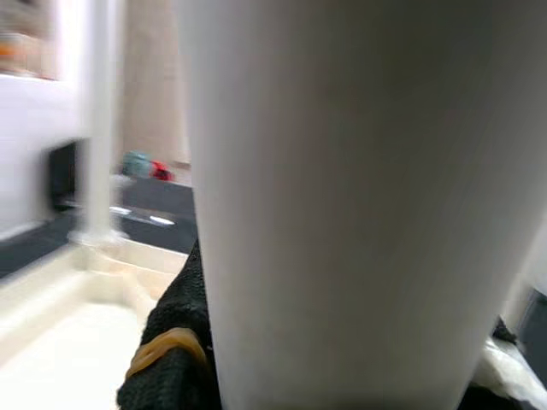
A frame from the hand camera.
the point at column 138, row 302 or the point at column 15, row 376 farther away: the point at column 138, row 302
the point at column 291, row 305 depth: 6.0 cm
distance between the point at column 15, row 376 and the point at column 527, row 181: 34.3 cm
